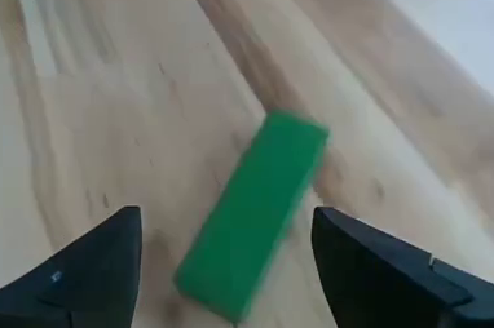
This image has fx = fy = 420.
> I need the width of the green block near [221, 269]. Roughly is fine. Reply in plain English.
Approximately 23 millimeters.
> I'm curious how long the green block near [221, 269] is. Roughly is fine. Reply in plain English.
I'd guess 75 millimeters.
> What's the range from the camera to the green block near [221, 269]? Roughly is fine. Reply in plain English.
131 millimeters, roughly.
